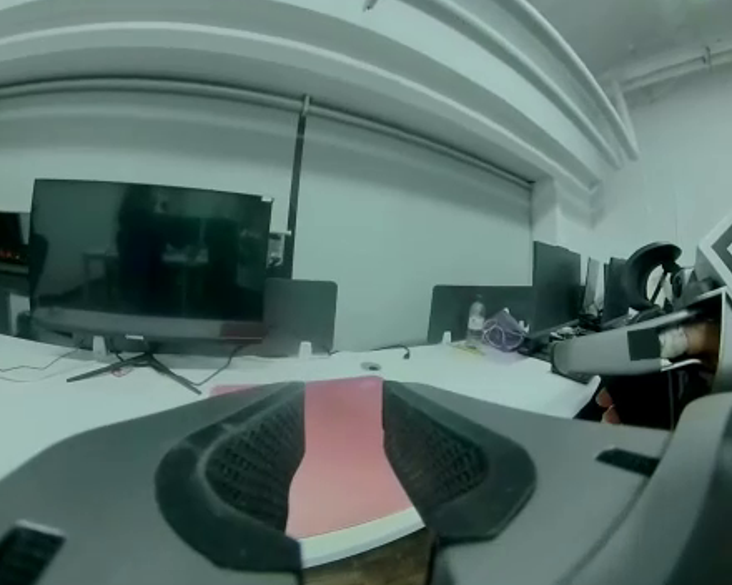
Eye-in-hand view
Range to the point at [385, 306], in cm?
Looks like 124.0 cm.
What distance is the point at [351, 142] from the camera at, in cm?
106.8 cm, roughly.
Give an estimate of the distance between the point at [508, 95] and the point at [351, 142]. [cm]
Roughly 98.4 cm.
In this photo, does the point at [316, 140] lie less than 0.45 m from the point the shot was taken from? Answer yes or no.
No.
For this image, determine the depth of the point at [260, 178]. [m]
Roughly 0.918 m from the viewpoint.
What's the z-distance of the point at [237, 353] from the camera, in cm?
Roughly 70.0 cm.
